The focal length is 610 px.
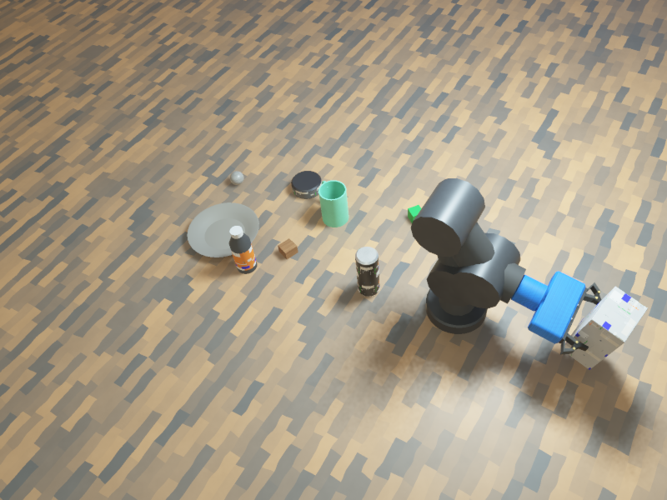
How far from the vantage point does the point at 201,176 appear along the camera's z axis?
178.2cm

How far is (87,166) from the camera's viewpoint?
1.852 m

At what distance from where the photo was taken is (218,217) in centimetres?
166.0

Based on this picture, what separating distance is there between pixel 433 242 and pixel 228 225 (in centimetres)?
66.5

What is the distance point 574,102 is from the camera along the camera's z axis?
6.080ft

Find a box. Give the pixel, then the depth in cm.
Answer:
(606, 327), 110.7 cm

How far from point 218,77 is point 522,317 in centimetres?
132.4

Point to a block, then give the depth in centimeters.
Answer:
(288,248), 154.2 centimeters

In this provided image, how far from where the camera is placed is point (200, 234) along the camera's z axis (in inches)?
63.95

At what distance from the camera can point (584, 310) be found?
1.389 meters

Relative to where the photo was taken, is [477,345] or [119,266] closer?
[477,345]

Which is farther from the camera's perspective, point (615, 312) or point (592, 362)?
point (592, 362)

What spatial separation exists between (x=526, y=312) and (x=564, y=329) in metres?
0.223

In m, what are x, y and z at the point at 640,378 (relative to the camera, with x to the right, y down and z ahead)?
(0.647, 0.271, 1.273)

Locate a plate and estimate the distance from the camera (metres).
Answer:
(218, 226), 1.644 metres

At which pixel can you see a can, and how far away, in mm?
[306,184], 1673 mm

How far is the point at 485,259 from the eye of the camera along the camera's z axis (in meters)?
1.204

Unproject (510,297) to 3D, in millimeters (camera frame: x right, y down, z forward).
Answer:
(355, 96, 1213)

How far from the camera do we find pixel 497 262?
1.210 metres

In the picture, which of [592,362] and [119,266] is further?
[119,266]

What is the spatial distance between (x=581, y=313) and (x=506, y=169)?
491 millimetres
